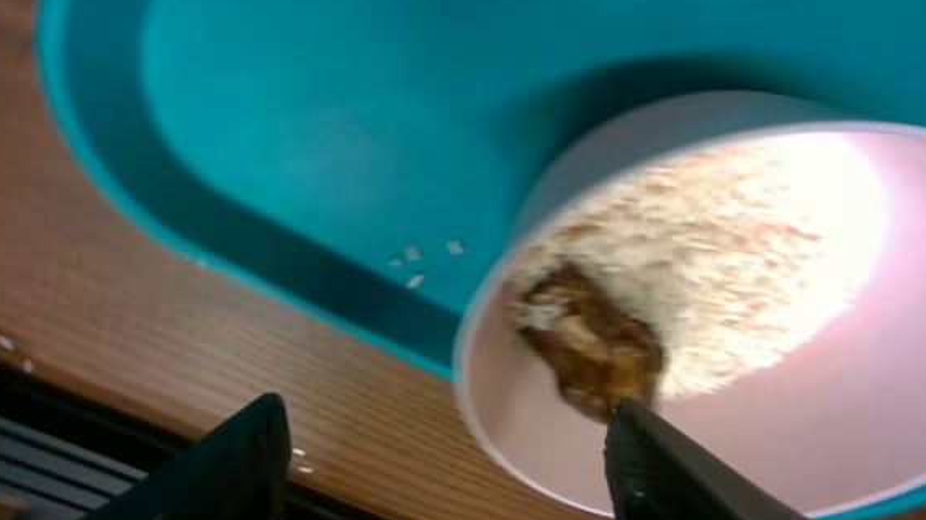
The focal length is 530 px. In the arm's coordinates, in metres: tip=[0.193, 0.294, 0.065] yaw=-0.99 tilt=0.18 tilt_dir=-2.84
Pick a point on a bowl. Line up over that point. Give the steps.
Bowl: at (840, 427)
Where the gripper would land: (459, 215)
Offset right in the image ≈ 0.102 m
Offset up in the image ≈ -0.037 m
Image right, in the arm's axes = (cos(yaw), sin(yaw)) = (cos(-0.99), sin(-0.99)) = (0.549, -0.836)
Image up, in the arm's axes = (-sin(yaw), cos(yaw)) = (0.836, 0.549)
Move = offset right × image right + offset up × image up = 0.102 × (0.549, -0.836) + (-0.037) × (0.836, 0.549) = (0.025, -0.106) m
Goal = tip + move = (0.193, 0.294) + (0.025, -0.106) = (0.218, 0.188) m
Length of the move = √(0.025² + (-0.106)²) = 0.109 m
Lined up to begin with (within 0.02 m)? 0.109 ≥ 0.02, so no
